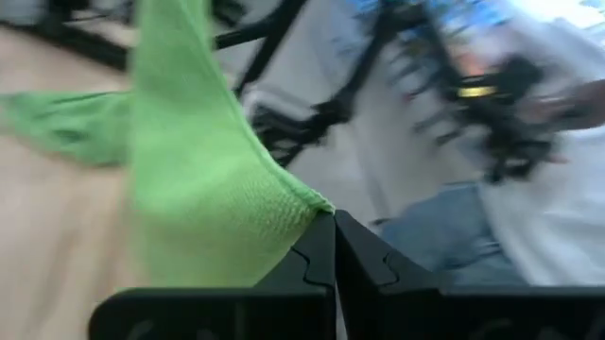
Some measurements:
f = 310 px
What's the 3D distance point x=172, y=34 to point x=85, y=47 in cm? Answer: 57.0
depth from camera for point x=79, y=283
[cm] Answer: 36.4
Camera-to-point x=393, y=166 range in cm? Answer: 323.8
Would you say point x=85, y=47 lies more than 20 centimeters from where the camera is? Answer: yes
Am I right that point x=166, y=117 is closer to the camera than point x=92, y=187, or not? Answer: yes
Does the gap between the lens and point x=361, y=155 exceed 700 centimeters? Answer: no
